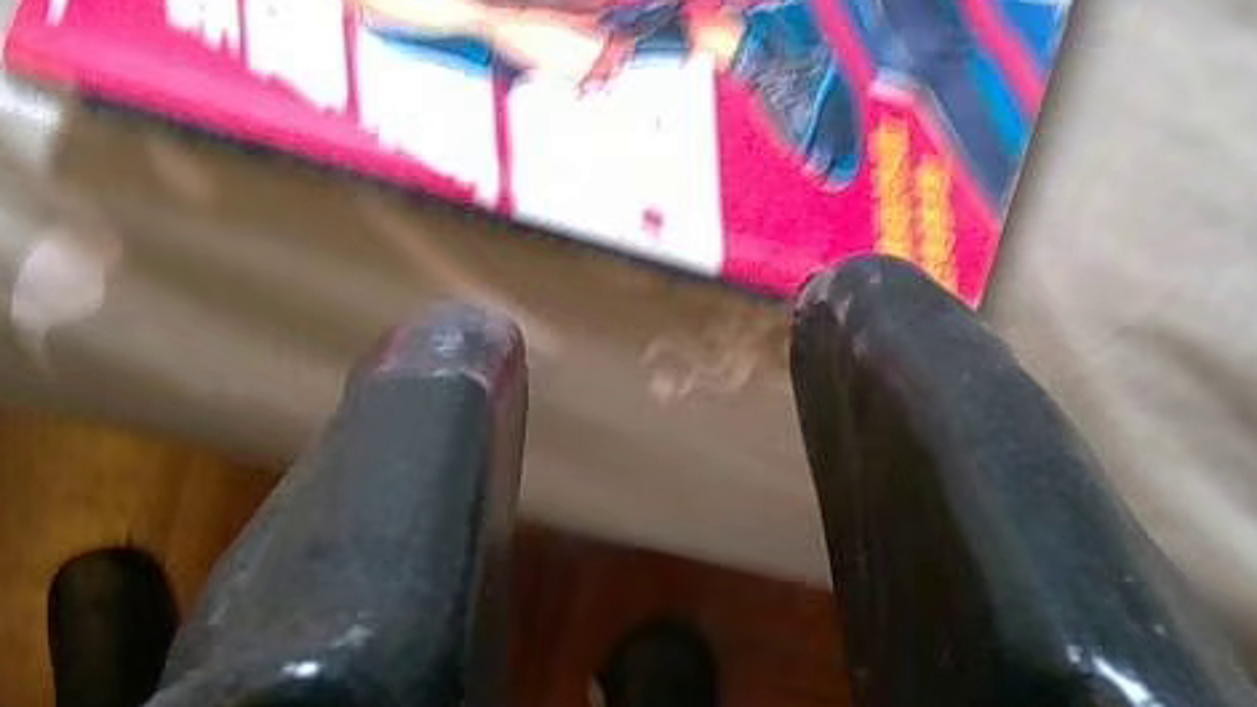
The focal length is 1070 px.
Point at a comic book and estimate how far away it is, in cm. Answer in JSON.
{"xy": [732, 46], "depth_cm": 22.8}
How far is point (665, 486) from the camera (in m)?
0.254
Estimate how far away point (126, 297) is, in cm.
25.7
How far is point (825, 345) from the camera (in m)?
0.092
